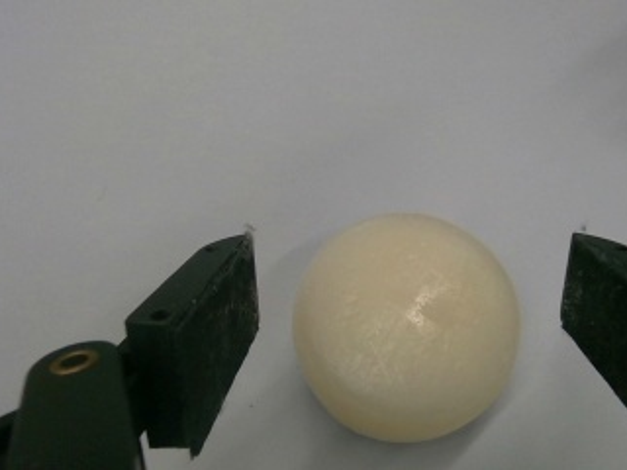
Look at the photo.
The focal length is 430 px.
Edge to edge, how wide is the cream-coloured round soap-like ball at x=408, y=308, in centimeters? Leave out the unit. 6.2
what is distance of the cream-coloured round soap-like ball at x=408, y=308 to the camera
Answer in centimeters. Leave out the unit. 11.6
